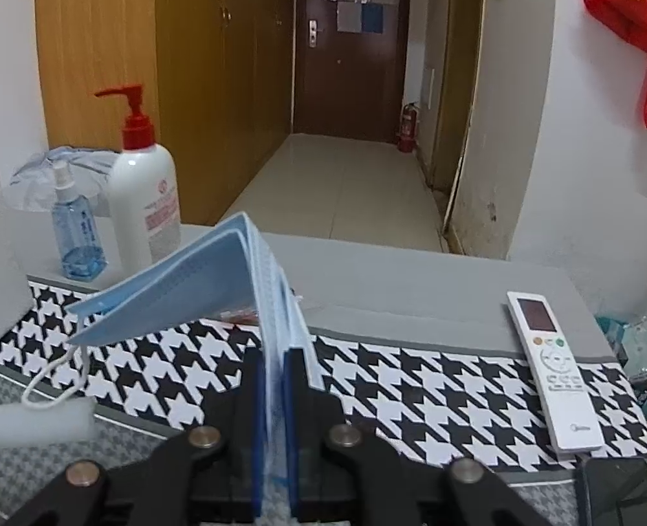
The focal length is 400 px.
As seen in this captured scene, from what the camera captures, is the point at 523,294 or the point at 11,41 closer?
the point at 523,294

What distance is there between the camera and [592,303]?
51.29 inches

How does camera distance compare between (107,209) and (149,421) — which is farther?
(107,209)

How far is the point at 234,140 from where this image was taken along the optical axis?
84.05 inches

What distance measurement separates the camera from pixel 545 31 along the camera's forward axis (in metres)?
0.924

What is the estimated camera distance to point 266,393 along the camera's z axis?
0.323 ft

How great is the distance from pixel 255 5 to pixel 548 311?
2.436 meters

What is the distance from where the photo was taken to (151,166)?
0.284 metres

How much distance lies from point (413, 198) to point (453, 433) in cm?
242.5

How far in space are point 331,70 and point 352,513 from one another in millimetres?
3788

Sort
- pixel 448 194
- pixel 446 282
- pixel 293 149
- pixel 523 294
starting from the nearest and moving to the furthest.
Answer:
pixel 523 294, pixel 446 282, pixel 448 194, pixel 293 149

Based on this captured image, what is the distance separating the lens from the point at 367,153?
10.969ft

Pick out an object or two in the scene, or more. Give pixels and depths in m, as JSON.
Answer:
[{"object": "folded pale-blue pleated face mask", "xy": [201, 281], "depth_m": 0.144}]

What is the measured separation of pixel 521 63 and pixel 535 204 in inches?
19.61

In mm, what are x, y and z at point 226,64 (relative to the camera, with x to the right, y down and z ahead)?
(-473, -1024, 1814)

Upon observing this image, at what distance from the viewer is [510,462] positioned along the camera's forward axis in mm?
232

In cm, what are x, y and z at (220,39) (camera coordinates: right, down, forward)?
(-47.1, -109.4, 166.5)

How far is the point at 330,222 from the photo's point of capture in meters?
2.193
